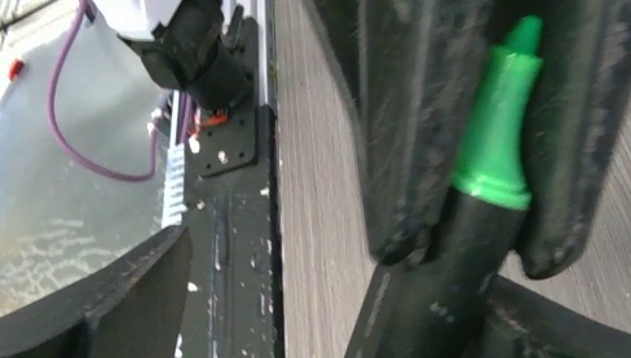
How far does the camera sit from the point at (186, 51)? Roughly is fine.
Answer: 50 centimetres.
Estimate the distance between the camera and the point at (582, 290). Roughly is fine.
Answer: 37 centimetres.
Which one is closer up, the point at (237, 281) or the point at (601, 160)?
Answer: The point at (601, 160).
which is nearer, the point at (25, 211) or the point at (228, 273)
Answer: The point at (228, 273).
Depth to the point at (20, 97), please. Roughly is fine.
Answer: 82 centimetres.
